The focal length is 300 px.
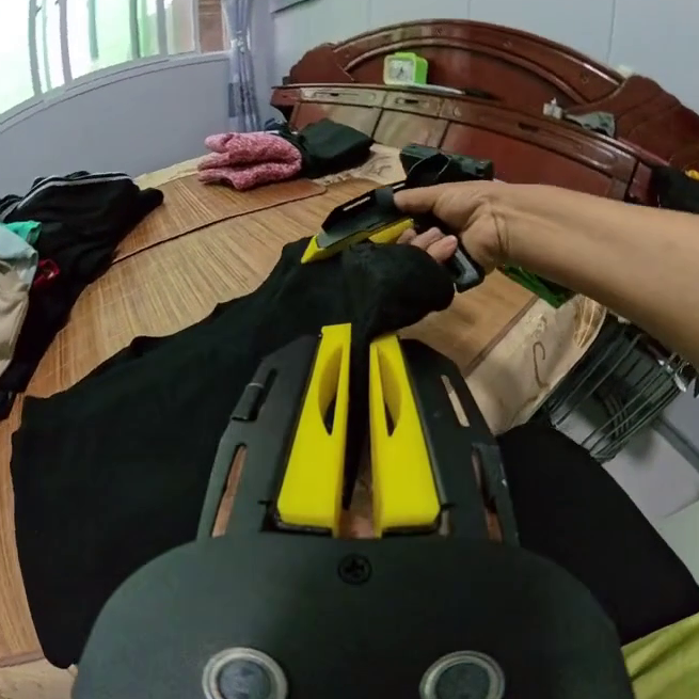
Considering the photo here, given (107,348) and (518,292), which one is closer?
(107,348)

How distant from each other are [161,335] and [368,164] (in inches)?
39.67

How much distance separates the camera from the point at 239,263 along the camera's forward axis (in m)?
0.614

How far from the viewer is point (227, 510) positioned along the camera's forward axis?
6.4 centimetres

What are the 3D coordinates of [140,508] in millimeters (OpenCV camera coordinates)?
(-224, 173, 252)

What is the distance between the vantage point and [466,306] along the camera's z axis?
52.0cm

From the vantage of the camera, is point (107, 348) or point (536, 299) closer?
point (107, 348)

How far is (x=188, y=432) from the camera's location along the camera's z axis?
319 millimetres

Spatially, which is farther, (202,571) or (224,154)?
(224,154)

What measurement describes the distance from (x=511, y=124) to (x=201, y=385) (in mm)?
1120

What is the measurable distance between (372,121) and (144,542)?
1512 mm

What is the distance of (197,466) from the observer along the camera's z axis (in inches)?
11.55

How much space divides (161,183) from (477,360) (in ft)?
4.626

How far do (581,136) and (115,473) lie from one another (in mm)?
1274

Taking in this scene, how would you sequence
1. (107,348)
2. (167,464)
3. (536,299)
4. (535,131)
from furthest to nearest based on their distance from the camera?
(535,131), (536,299), (107,348), (167,464)

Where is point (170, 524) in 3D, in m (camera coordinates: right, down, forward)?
(-0.184, 0.182, 0.249)

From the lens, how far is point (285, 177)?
979 millimetres

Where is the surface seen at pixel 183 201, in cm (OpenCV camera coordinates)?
(-58.6, -51.1, 88.1)

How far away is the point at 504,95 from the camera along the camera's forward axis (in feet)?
2.488

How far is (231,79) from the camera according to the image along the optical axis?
1.535 metres

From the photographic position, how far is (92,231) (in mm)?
585

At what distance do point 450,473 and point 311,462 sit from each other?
0.035m

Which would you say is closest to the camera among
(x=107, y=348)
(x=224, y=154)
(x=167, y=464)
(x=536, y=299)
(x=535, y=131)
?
(x=167, y=464)
